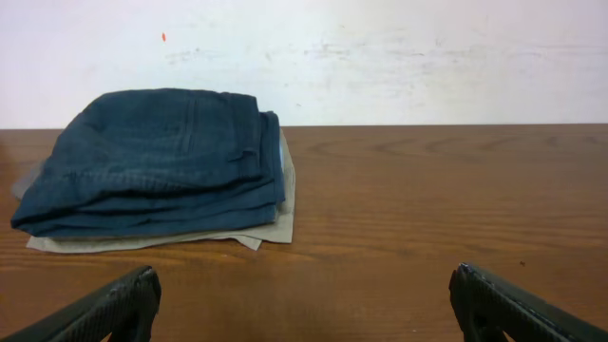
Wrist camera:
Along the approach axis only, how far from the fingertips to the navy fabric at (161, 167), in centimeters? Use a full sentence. The axial distance from the jaws to the navy fabric at (161, 167) is 20.7 cm.
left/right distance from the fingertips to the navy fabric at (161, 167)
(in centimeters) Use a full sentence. Compared with the fingertips, the navy fabric at (161, 167) sits off to the side by 14.4 cm left.
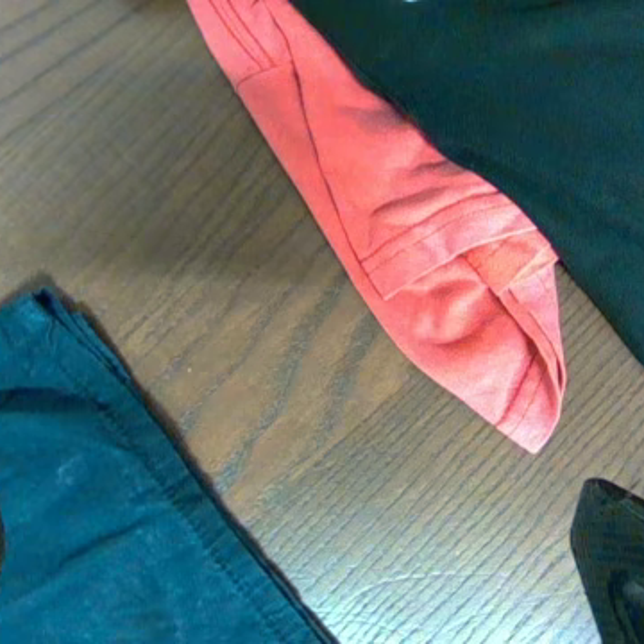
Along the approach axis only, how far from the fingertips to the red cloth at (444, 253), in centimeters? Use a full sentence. The axial distance from the jaws to the red cloth at (444, 253) is 13.3 cm.
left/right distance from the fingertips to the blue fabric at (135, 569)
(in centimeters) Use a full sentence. Compared with the fingertips, the blue fabric at (135, 569) sits off to the side by 5.8 cm left.
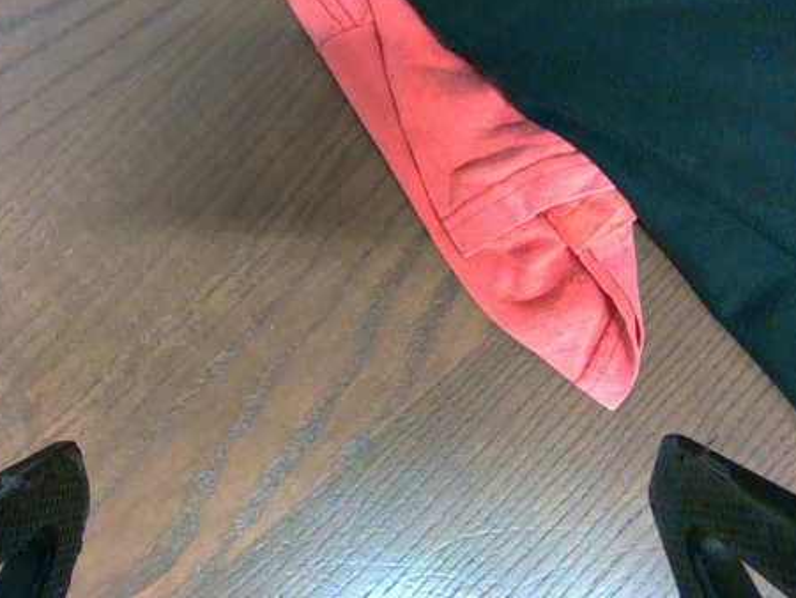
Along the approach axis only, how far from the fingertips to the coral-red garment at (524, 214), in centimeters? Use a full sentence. The axial distance from the jaws to the coral-red garment at (524, 214) is 13.2 cm.
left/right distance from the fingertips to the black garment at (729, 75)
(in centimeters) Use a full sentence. Compared with the fingertips, the black garment at (729, 75) sits off to the side by 14.4 cm right.
